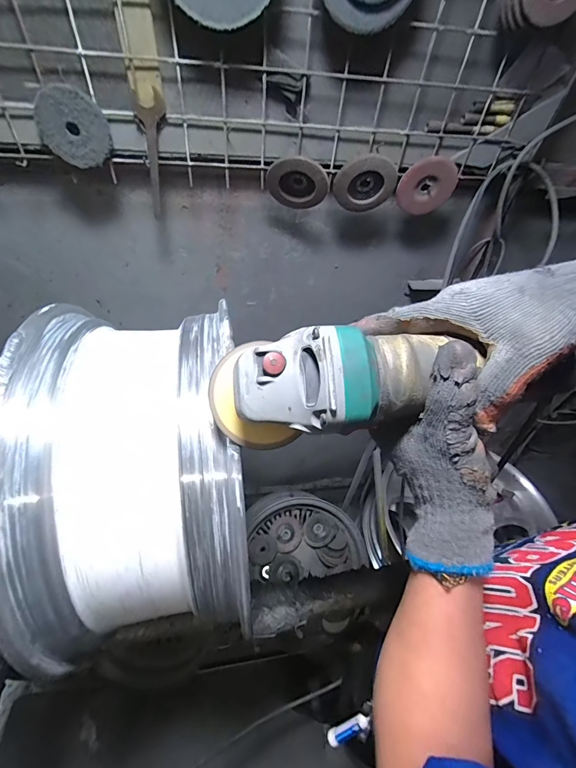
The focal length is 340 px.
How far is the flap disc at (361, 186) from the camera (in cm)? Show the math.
Endpoints: (332, 182), (397, 182)
Actual size ≈ 10.3 cm
Apparent size = 397 − 332 = 65 px
Depth = focal length × actual size ÷ apparent size = 340 × 10.3 ÷ 65 = 53.9 cm
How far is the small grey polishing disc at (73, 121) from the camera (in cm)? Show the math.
Endpoints: (73, 86), (73, 166)
Actual size ≈ 10.7 cm
Apparent size = 166 − 86 = 80 px
Depth = focal length × actual size ÷ apparent size = 340 × 10.7 ÷ 80 = 45.5 cm
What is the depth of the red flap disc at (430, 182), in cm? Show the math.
Endpoints: (397, 186), (456, 186)
Actual size ≈ 9.9 cm
Apparent size = 456 − 397 = 59 px
Depth = focal length × actual size ÷ apparent size = 340 × 9.9 ÷ 59 = 57.1 cm
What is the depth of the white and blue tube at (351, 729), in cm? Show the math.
Endpoints: (326, 738), (371, 722)
Actual size ≈ 6.7 cm
Apparent size = √((371 − 326)² + (738 − 722)²) = 48 px
Depth = focal length × actual size ÷ apparent size = 340 × 6.7 ÷ 48 = 47.5 cm
